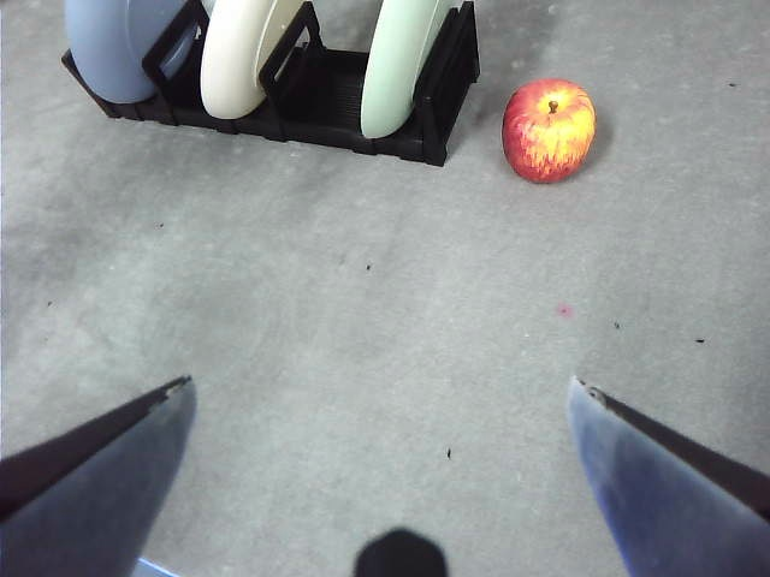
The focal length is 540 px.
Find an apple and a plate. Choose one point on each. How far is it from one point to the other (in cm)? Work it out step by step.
Apple: pixel (550, 131), depth ≈ 40.1 cm
Plate: pixel (240, 53), depth ≈ 42.0 cm
Gap across the image ≈ 24.3 cm
Depth gap = 42.0 - 40.1 = 1.9 cm
Distance = √(gap across the image² + depth gap²) = √(24.3² + 1.9²) = 24.4 cm
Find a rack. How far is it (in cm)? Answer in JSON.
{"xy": [325, 103], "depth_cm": 54.3}
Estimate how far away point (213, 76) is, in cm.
42.4
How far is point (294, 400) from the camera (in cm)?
40.4
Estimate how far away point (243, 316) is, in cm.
44.8
